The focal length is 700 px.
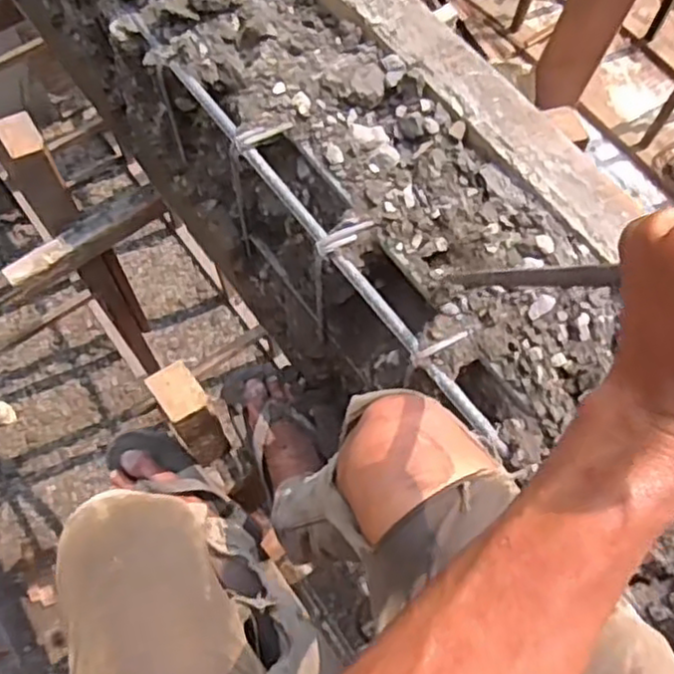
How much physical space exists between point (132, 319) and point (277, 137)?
2.733ft

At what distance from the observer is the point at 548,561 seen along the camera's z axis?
273 mm

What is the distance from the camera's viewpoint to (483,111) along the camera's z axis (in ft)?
2.298

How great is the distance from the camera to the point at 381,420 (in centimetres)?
51.0

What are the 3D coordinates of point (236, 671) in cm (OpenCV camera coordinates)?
(-6.6, 21.8, 45.6)

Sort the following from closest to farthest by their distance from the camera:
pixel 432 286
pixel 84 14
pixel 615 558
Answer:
pixel 615 558 → pixel 432 286 → pixel 84 14

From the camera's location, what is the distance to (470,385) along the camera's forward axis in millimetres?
663

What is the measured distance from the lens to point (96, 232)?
1.107m

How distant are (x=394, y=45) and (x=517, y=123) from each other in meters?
0.157

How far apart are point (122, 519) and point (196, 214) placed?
57.4 centimetres

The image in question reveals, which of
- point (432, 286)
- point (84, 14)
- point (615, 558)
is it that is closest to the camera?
point (615, 558)

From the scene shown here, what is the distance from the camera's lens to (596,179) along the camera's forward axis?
0.666 m

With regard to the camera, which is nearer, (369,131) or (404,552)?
(404,552)

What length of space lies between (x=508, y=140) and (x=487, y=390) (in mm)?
245

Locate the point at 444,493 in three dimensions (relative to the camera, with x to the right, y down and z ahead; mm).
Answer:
(71, 104, 469)

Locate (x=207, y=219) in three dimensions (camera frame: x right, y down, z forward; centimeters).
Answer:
(-17.9, -16.2, 95.9)

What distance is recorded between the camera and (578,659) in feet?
0.896

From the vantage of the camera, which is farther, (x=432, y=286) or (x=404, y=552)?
(x=432, y=286)

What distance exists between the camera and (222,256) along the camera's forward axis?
3.297ft

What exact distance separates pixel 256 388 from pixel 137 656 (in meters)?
0.515

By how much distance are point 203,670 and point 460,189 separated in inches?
18.97

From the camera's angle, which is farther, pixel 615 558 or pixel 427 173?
pixel 427 173

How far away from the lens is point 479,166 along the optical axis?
69.5cm
